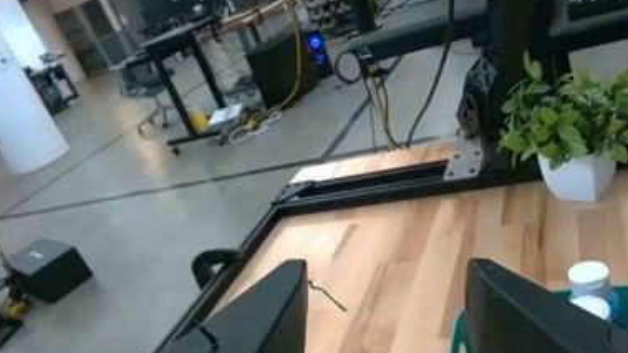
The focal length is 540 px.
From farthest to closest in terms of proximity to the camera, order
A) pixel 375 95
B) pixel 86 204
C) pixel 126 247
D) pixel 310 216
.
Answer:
pixel 86 204 → pixel 126 247 → pixel 375 95 → pixel 310 216

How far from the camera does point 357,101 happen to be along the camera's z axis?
176.59 inches

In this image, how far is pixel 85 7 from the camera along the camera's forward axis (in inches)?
223.14

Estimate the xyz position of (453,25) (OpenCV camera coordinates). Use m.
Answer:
(0.271, -0.292, 1.034)

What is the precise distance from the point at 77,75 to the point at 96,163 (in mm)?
1301

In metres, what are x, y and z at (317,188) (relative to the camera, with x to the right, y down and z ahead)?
(0.007, 0.020, 0.909)

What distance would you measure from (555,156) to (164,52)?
15.066ft

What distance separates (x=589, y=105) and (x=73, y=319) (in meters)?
2.88

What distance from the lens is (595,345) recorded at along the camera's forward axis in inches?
2.63

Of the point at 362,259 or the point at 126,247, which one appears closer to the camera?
the point at 362,259

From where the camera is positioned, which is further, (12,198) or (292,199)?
(12,198)

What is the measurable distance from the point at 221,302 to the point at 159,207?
10.859 feet

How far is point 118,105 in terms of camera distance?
20.062ft

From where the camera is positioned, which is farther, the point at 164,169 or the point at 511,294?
the point at 164,169

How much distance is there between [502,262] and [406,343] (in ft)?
0.48

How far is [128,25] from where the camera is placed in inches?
226.24

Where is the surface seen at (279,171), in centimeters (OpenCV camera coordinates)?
(-23.3, -3.3, 370.3)

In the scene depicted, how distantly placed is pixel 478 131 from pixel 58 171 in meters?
5.17

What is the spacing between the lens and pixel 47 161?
5.21 metres

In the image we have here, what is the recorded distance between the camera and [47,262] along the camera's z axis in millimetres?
3066

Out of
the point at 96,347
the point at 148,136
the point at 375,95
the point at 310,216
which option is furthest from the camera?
the point at 148,136

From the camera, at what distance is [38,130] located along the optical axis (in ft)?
16.63

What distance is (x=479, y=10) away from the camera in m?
1.08
